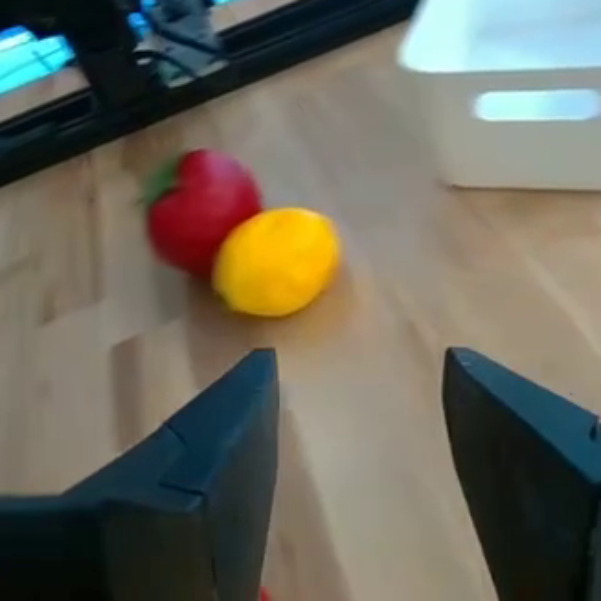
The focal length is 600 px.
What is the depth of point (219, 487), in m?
0.061
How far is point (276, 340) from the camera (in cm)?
30.7
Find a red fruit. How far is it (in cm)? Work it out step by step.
Pixel: (201, 193)
Edges: (159, 256), (233, 158)
Size in the image = √((233 - 159)² + (256 - 158)²) = 123 px
Real size ≈ 6.7 cm
Depth = focal length · real size / size in the image = 600 · 6.7 / 123 = 32.7 cm
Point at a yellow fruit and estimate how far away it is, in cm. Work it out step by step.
Pixel: (278, 258)
Edges: (215, 261), (339, 261)
Size in the image = 339 - 215 = 124 px
Real size ≈ 6.3 cm
Depth = focal length · real size / size in the image = 600 · 6.3 / 124 = 30.5 cm
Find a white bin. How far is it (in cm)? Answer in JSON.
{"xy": [532, 34], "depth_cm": 42.5}
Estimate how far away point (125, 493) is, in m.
0.057
